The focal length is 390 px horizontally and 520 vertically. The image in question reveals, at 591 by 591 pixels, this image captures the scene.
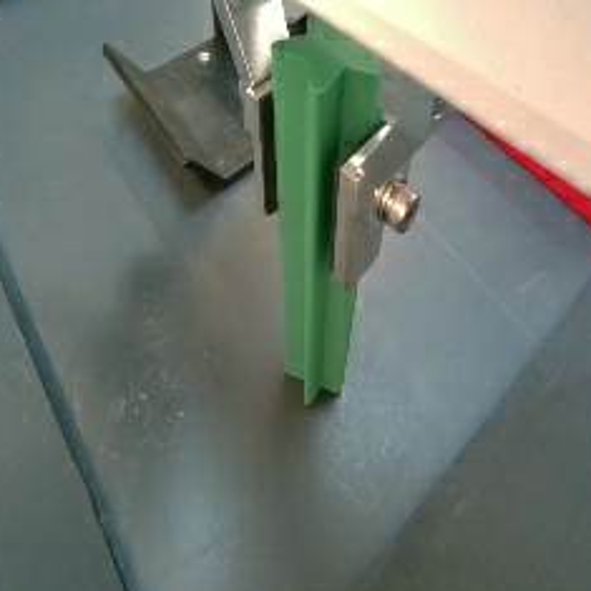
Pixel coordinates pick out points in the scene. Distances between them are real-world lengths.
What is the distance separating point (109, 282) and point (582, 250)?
1.091ft

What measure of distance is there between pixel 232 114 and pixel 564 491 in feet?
0.931

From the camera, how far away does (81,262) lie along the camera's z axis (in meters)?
0.262

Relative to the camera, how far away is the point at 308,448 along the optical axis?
21.8cm

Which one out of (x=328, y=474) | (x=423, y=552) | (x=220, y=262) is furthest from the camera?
(x=220, y=262)

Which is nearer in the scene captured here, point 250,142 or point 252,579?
point 252,579

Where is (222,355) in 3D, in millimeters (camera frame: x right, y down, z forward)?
(-44, 28, 238)

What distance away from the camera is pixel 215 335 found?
24.4cm

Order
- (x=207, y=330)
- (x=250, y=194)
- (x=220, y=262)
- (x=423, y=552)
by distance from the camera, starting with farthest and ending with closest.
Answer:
(x=250, y=194)
(x=220, y=262)
(x=207, y=330)
(x=423, y=552)

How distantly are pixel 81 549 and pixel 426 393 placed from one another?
19.0 centimetres

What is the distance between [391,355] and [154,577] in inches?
6.21

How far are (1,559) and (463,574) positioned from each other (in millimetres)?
190

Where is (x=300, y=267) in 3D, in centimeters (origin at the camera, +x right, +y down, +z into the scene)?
(0.2, -0.9, 16.9)

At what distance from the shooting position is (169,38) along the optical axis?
36.9 cm

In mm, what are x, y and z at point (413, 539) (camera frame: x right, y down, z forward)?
(57, 89, 187)

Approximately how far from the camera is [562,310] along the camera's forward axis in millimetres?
261

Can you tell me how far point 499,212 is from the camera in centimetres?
29.5

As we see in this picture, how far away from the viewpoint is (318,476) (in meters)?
0.212

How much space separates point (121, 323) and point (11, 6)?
30.8cm

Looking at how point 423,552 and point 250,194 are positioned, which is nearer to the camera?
point 423,552

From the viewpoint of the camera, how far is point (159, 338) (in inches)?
9.50

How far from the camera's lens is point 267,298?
0.256 metres

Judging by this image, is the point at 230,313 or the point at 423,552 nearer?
the point at 423,552
